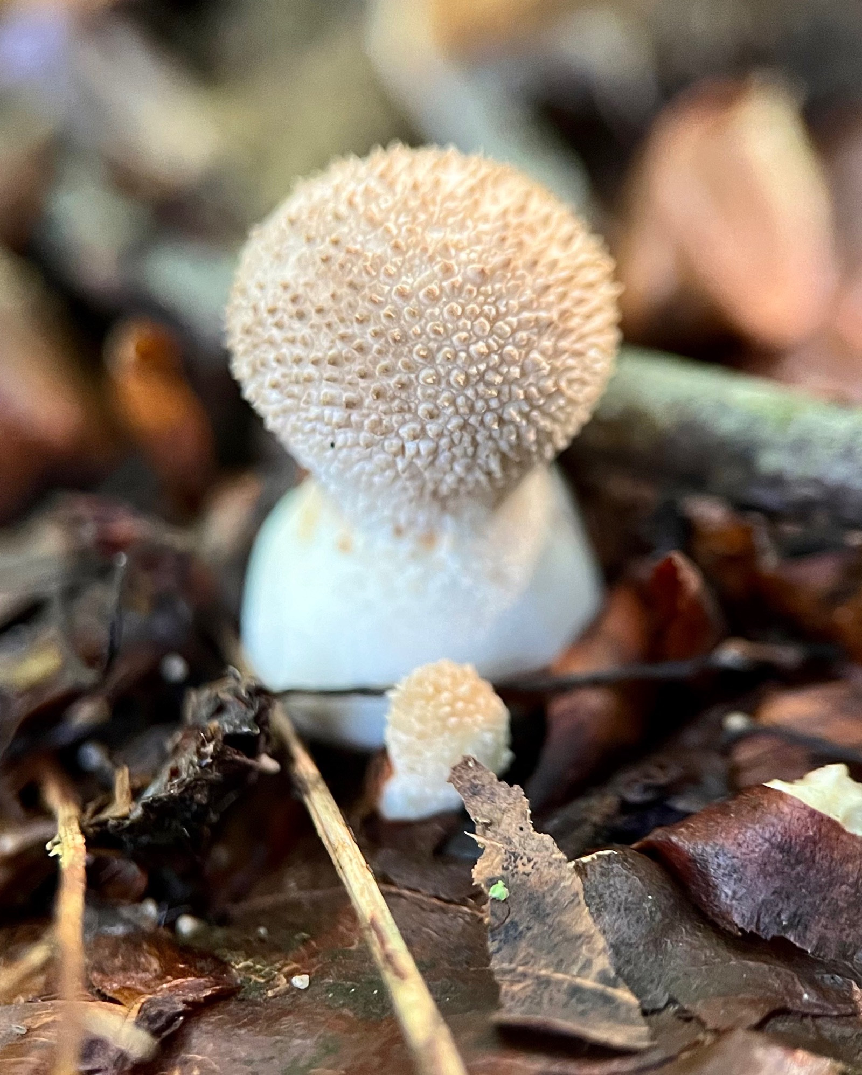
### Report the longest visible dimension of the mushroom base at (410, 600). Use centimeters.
~2.8 centimeters

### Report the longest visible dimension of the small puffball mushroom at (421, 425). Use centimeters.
~4.2 centimeters

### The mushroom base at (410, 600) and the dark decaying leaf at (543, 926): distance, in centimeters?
~3.0 centimeters

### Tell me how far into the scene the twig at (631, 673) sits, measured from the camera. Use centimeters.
~10.0 centimeters

